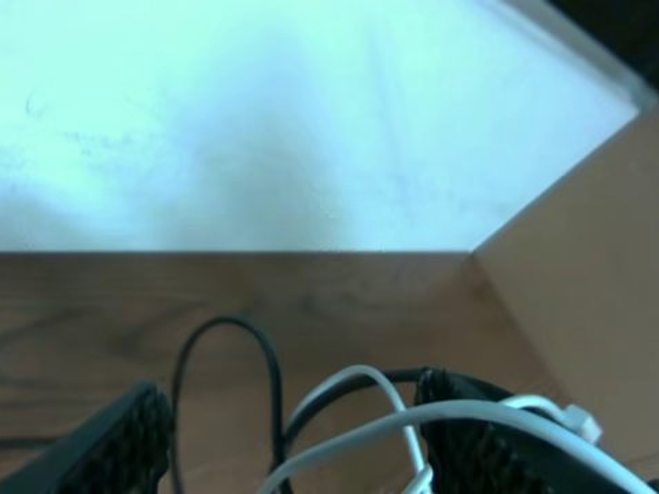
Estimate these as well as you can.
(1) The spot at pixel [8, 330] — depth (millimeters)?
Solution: 344
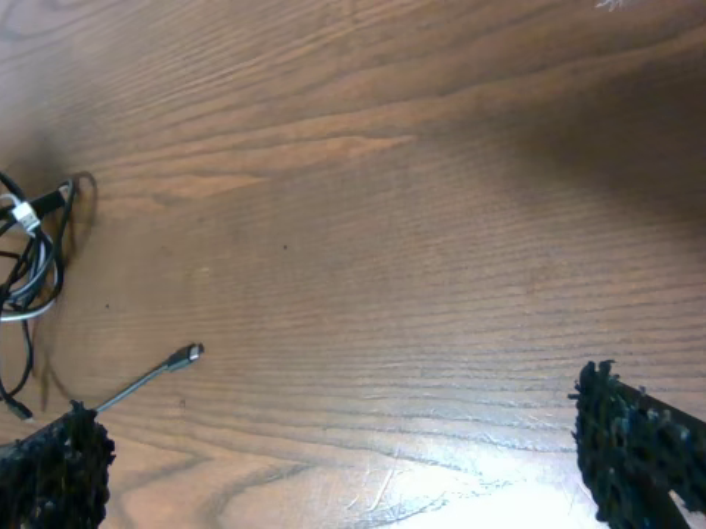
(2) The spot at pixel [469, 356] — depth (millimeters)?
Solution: 248
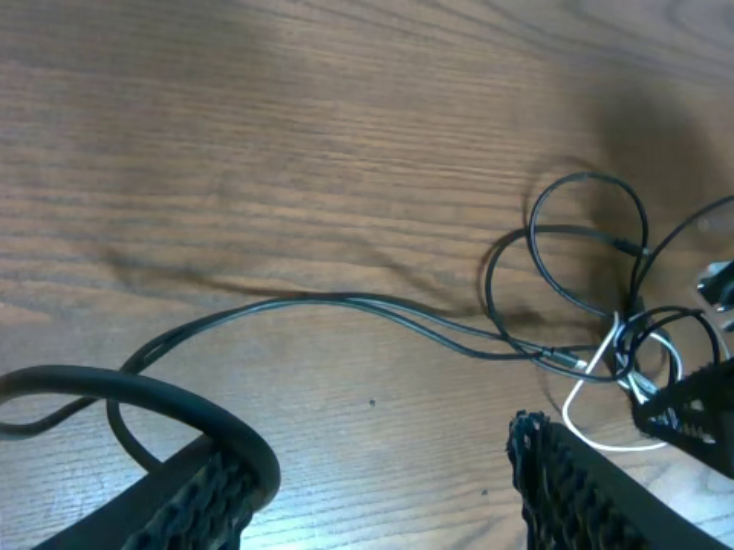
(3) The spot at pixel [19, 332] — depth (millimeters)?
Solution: 277
